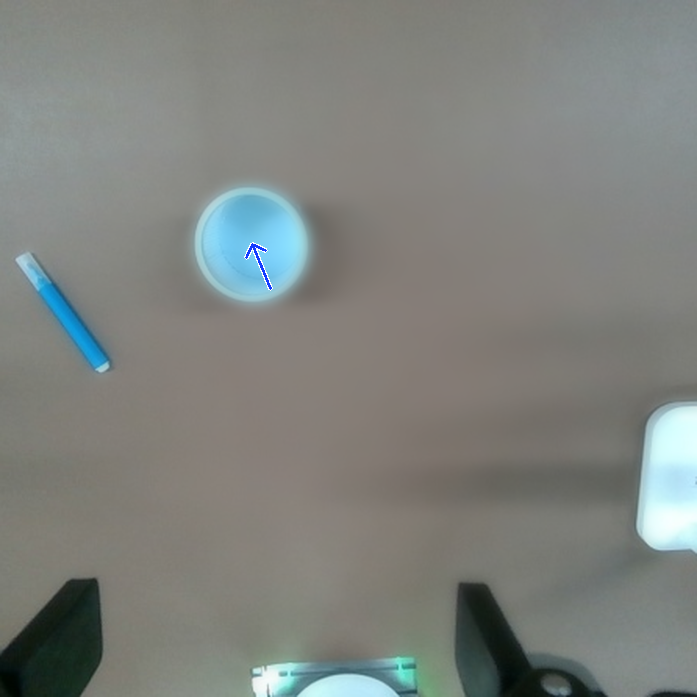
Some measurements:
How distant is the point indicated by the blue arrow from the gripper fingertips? I estimate 44.7 centimetres.
